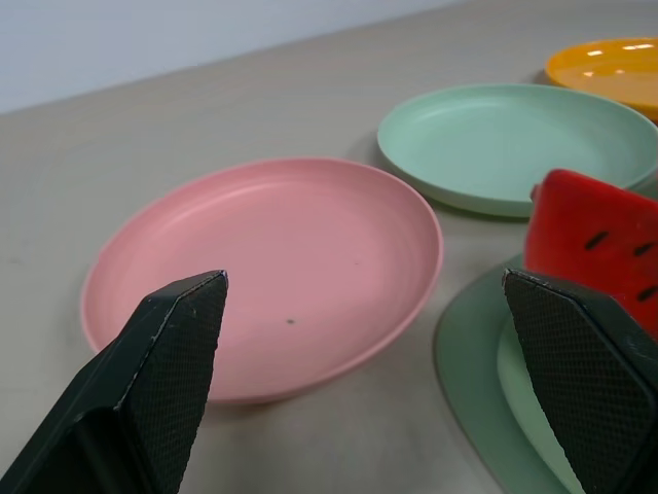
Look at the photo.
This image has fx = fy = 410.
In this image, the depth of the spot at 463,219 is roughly 0.254 metres.
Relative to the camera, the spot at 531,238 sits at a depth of 0.152 metres.
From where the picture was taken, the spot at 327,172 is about 0.291 metres away.
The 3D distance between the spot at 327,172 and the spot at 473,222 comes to 0.106 metres.
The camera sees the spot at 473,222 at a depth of 0.250 metres.
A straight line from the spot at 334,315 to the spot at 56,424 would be 0.153 metres long.
